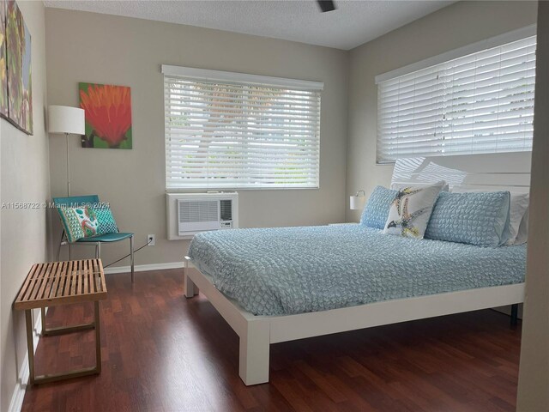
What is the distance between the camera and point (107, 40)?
412 cm

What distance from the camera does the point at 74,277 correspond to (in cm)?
238

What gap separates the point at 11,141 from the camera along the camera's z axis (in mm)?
1996

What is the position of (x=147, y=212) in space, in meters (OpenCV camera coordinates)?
(-1.34, 0.07, 4.39)

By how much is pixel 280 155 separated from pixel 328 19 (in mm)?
1582

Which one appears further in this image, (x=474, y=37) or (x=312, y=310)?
(x=474, y=37)

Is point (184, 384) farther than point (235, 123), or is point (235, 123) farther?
point (235, 123)

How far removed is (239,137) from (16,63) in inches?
108

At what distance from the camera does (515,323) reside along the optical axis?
2.91 metres

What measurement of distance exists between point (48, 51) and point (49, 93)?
0.39 meters

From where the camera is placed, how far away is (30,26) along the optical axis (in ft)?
9.73

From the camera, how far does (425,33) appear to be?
4062 mm

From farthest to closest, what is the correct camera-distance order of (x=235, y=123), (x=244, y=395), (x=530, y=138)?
(x=235, y=123)
(x=530, y=138)
(x=244, y=395)

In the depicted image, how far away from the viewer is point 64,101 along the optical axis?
4.02 metres

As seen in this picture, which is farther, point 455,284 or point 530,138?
point 530,138

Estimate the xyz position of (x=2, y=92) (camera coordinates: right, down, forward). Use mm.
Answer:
(-1146, -478, 1755)

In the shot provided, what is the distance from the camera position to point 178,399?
6.33 feet

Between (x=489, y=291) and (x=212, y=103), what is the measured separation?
10.8 feet

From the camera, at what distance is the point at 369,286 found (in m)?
2.30

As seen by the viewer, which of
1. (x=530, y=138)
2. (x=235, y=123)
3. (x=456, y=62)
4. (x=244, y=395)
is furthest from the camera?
(x=235, y=123)

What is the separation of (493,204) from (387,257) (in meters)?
1.00

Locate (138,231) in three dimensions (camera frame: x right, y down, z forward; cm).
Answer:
(-143, 27, 438)

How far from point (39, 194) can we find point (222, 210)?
6.22 ft
